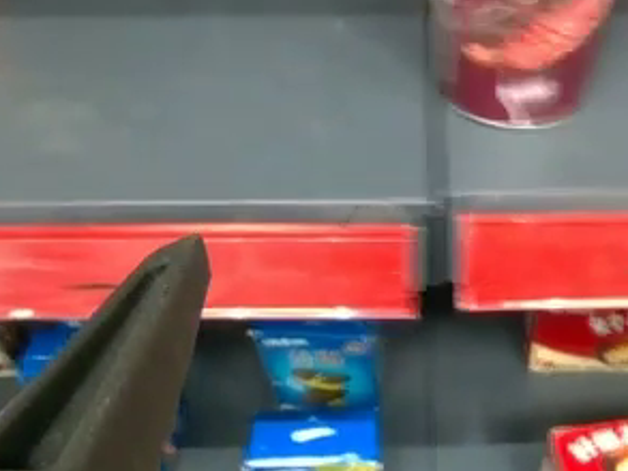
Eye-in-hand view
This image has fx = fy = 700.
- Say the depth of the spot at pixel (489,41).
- Estimated at 26.1 cm.
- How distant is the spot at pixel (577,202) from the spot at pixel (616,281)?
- That's roughly 3.6 cm.
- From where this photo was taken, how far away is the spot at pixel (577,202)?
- Approximately 25.8 cm.
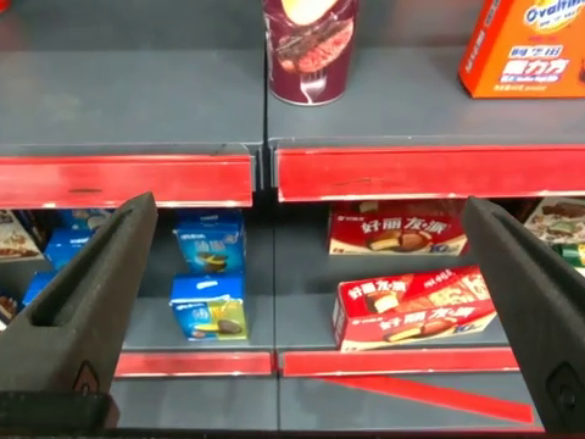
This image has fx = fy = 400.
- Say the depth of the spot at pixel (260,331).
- Estimated at 59.3 cm.
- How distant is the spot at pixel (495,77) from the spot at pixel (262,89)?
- That's roughly 17.7 cm.
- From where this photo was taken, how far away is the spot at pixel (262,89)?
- Approximately 32.5 cm.
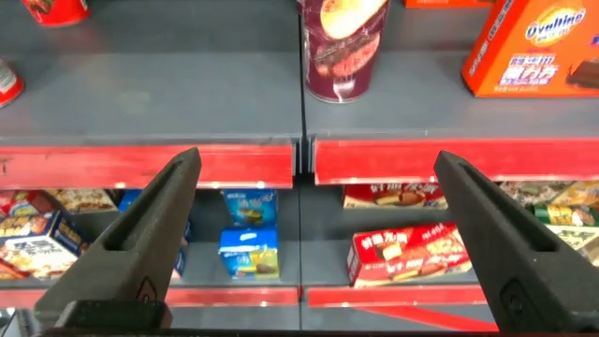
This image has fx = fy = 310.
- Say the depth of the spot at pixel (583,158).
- Estimated at 26.6 cm.
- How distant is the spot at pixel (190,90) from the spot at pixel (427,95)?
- That's roughly 22.9 cm.
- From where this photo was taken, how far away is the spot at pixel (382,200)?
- Approximately 64.1 cm.
